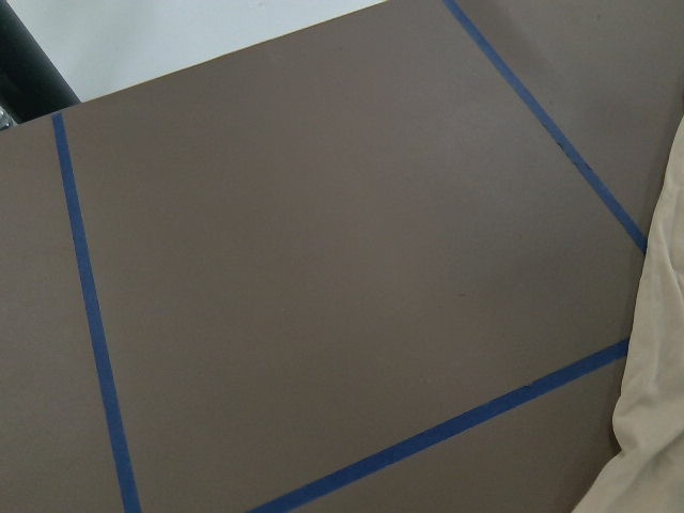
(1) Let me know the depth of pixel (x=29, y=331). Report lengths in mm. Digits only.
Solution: 341
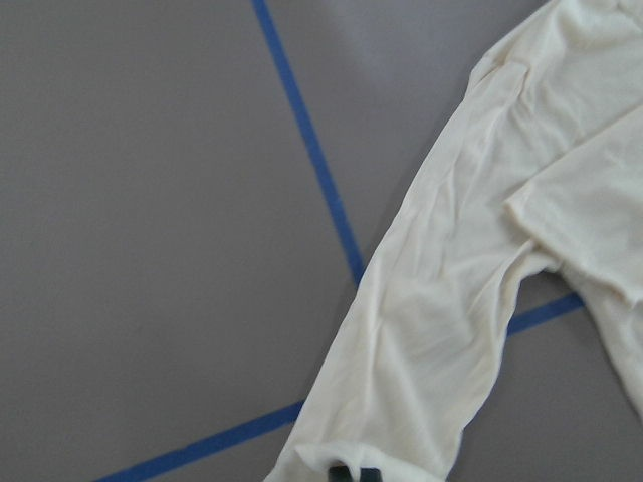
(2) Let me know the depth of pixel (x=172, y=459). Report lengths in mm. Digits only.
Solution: 276
